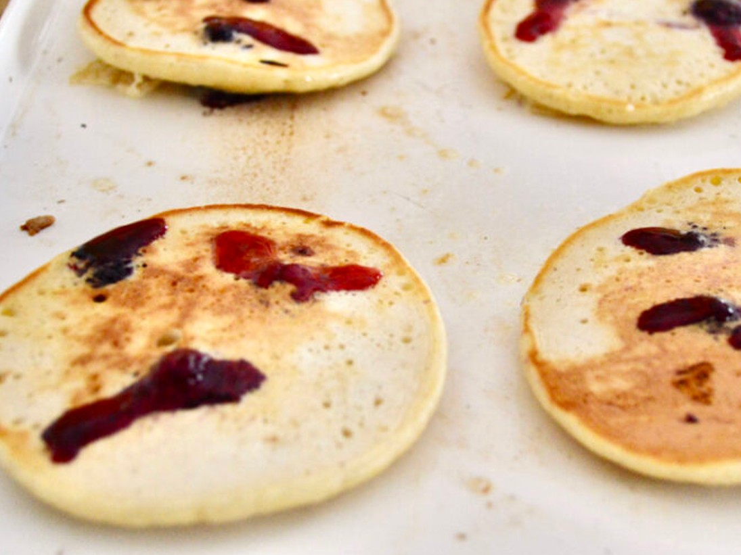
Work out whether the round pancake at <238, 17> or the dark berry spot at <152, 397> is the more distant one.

Out of the round pancake at <238, 17> and the dark berry spot at <152, 397>, the one further from the camera is the round pancake.

